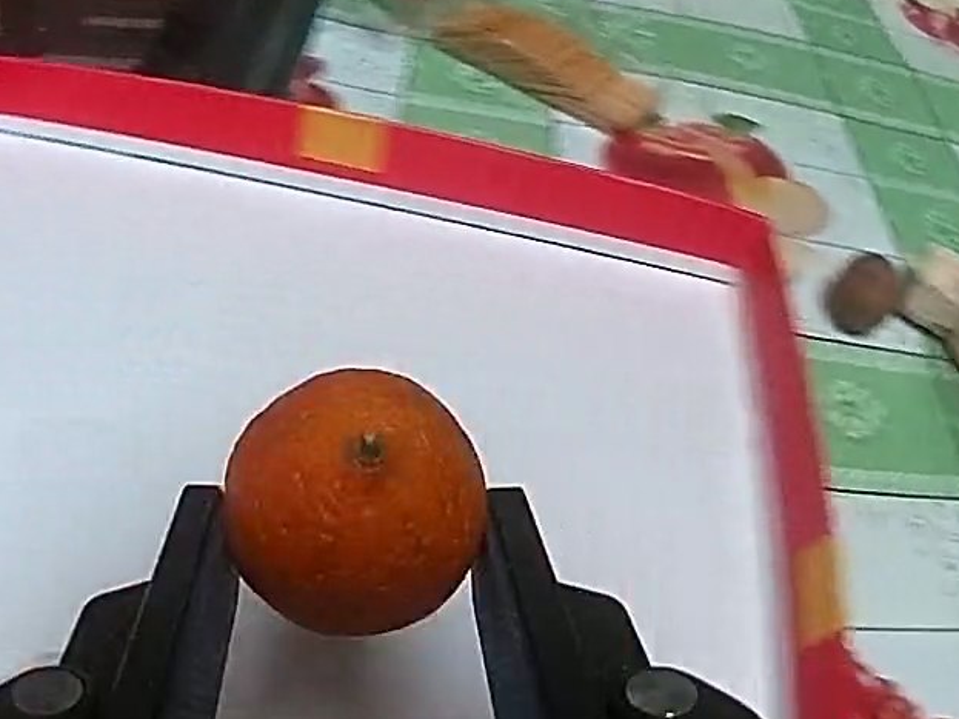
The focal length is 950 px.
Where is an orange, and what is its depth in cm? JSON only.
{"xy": [354, 499], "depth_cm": 10.3}
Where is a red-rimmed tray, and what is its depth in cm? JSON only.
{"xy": [117, 103], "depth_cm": 28.8}
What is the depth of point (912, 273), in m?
0.283
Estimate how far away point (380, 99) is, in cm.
35.9
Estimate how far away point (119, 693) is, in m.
0.080
